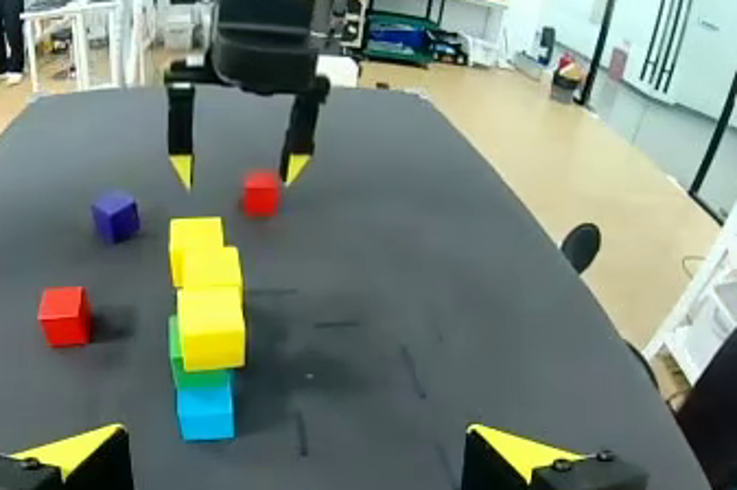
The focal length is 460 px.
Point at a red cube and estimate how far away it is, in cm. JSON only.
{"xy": [64, 313], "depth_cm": 27.5}
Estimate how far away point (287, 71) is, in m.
0.281
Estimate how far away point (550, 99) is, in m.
3.614
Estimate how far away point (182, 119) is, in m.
0.350
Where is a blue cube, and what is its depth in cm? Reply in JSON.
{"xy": [204, 407], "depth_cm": 24.0}
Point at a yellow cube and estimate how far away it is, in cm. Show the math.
Pixel: (208, 313)
Edges: (211, 289), (211, 368)
Size in the image = 368 − 289 = 79 px
True size ≈ 3.8 cm
Depth = focal length × true size / size in the image = 460 × 3.8 / 79 = 22.1 cm
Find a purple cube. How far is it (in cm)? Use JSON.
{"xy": [117, 211], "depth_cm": 36.7}
